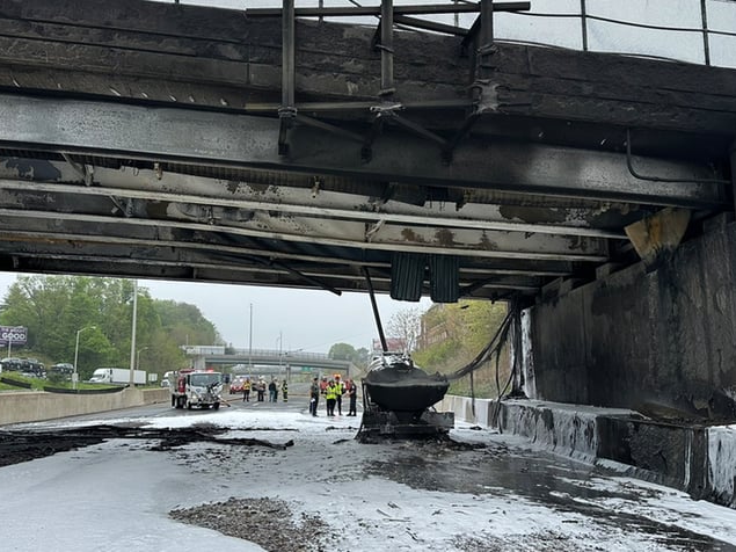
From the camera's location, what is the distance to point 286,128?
6773mm

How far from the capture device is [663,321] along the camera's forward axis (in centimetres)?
972

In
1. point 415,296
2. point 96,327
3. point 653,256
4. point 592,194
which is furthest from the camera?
point 96,327

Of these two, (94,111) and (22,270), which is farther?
(22,270)

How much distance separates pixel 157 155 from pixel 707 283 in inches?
282

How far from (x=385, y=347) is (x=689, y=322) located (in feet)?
21.2

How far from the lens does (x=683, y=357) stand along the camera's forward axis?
9.11m

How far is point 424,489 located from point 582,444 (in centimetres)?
437

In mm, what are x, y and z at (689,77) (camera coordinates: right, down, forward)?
(4032, -2499, 8002)

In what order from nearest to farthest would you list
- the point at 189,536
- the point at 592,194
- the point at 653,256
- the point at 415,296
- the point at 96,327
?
the point at 189,536
the point at 592,194
the point at 653,256
the point at 415,296
the point at 96,327

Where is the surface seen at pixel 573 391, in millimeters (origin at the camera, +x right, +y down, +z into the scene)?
(4364, 2455, 13497)

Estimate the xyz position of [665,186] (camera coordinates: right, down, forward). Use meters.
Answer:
(3.94, -1.19, 8.41)

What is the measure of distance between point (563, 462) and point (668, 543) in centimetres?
527

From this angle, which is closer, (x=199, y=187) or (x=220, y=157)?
(x=220, y=157)

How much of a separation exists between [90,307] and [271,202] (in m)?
73.6

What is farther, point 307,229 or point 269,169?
point 307,229

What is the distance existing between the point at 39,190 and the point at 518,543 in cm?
771

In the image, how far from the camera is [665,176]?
846 cm

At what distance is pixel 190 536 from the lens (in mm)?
5017

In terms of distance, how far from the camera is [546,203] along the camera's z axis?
958 cm

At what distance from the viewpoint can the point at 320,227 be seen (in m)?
10.6

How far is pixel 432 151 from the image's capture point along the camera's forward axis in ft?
25.5

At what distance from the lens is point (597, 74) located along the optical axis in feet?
25.4
